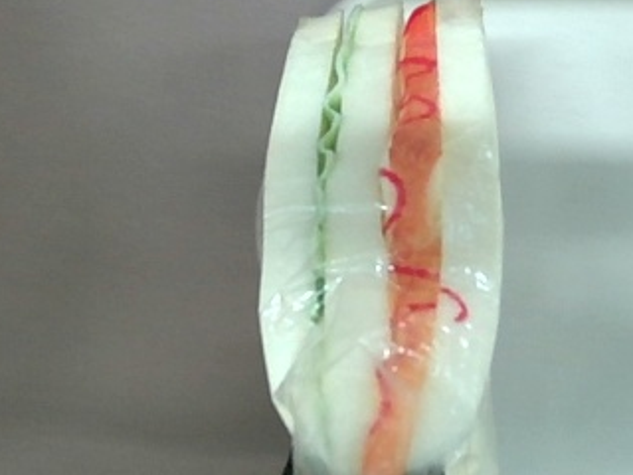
The sandwich at (382, 309) has a depth from the camera of 14.8 centimetres.
Given point (50, 74) and point (408, 60), the farther one from the lens is point (50, 74).
In camera coordinates, point (16, 26) has a depth of 28.1 centimetres.
Point (216, 214) appears at a camera distance of 28.6 centimetres.
From where the picture was taken, point (626, 20) is about 24.0 centimetres away.
Point (422, 438) and point (179, 216) differ in depth, and the closer of them is point (422, 438).
In the real scene, the sandwich at (382, 309) and point (408, 60) are separated by 6.5 centimetres, point to point.
